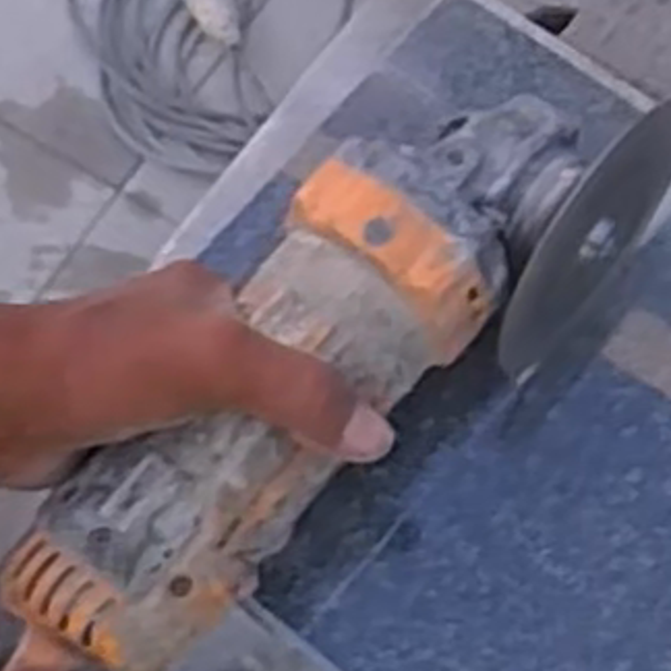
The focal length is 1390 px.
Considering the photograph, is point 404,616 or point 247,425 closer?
point 247,425

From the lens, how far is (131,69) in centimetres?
151.0

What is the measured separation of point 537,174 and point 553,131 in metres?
0.017

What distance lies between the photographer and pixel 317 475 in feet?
1.480

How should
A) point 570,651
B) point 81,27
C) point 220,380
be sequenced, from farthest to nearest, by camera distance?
point 81,27 → point 570,651 → point 220,380

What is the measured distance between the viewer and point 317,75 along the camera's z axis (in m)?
0.624

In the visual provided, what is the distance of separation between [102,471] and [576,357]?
0.183 metres

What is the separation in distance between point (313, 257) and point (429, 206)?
42mm

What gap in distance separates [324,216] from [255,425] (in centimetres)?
7.5

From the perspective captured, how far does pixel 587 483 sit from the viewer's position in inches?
19.69

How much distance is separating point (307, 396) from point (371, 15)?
0.271 meters

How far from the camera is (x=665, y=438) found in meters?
0.502

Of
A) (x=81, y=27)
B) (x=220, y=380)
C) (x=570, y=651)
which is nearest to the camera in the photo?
(x=220, y=380)

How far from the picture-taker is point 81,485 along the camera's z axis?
1.450ft

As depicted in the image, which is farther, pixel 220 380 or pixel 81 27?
pixel 81 27

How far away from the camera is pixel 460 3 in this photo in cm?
58.3

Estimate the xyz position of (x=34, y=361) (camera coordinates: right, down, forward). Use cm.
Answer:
(-8.7, 0.8, 41.2)

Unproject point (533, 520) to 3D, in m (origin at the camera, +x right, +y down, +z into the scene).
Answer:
(0.071, 0.067, 0.496)

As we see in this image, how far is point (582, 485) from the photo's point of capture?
50.0 centimetres

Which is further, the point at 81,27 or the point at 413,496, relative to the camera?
the point at 81,27

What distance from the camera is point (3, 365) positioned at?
0.410 meters

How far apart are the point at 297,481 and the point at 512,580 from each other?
0.096 metres

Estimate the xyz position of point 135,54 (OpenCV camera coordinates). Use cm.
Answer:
(-21.2, -29.8, 150.8)
